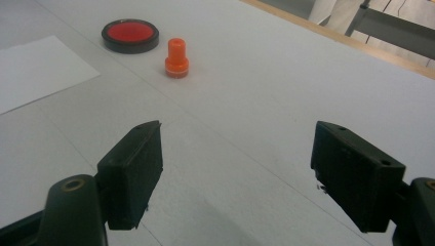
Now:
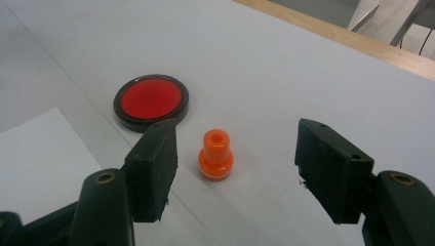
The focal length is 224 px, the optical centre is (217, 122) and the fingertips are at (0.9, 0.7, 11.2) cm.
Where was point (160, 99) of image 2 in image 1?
[137, 33]
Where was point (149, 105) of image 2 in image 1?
[128, 34]
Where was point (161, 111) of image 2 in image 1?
[137, 38]
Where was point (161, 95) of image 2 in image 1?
[138, 31]
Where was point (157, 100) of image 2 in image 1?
[135, 33]
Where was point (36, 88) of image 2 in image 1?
[33, 24]
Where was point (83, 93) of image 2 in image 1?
[74, 29]
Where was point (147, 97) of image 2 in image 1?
[127, 30]
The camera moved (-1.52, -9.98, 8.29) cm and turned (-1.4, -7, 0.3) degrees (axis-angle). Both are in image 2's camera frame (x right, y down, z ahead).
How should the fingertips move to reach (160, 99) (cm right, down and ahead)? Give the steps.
Match in image 1: (137, 33)
Lens distortion: small
Corrected for the turn = (137, 33) rotated by (1.4, 7, -0.3) degrees = (166, 30)
Disparity in y = 30 - 99 = -69 px
Pixels from centre = 30 - 122 = -92 px
Depth = (focal length · move down - pixels from centre · move ahead) / disparity = (224 · (-9.98) - (-92) · 8.29) / (-69) = (-2235.52 - (-762.68)) / (-69) = -1472.84 / (-69) = 21.3 cm
Right of the camera = (x - centre x) · depth / focal length = (160 - 217) · 21.3 / 224 = -5.4 cm
Down from the camera = (y - centre y) · depth / focal length = (99 - 122) · 21.3 / 224 = -2.2 cm
From the fingertips = (right, down, depth) - fingertips = (-5.4, -2.2, 21.3) - (0.9, 0.7, 11.2) = (-6.3, -2.9, 10.1) cm
Between the fingers? no
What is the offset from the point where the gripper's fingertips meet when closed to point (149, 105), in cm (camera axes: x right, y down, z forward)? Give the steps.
Match in image 1: (128, 34)
Lens distortion: small
Corrected for the turn = (128, 34) rotated by (1.4, 7, -0.3) degrees = (157, 32)
Disparity in y = 32 - 105 = -73 px
Pixels from centre = 32 - 122 = -90 px
Depth = (focal length · move down - pixels from centre · move ahead) / disparity = (224 · (-9.98) - (-90) · 8.29) / (-73) = (-2235.52 - (-746.1)) / (-73) = -1489.42 / (-73) = 20.4 cm
Right of the camera = (x - centre x) · depth / focal length = (149 - 217) · 20.4 / 224 = -6.2 cm
Down from the camera = (y - centre y) · depth / focal length = (105 - 122) · 20.4 / 224 = -1.5 cm
From the fingertips = (right, down, depth) - fingertips = (-6.2, -1.5, 20.4) - (0.9, 0.7, 11.2) = (-7.1, -2.2, 9.2) cm
Between the fingers? no
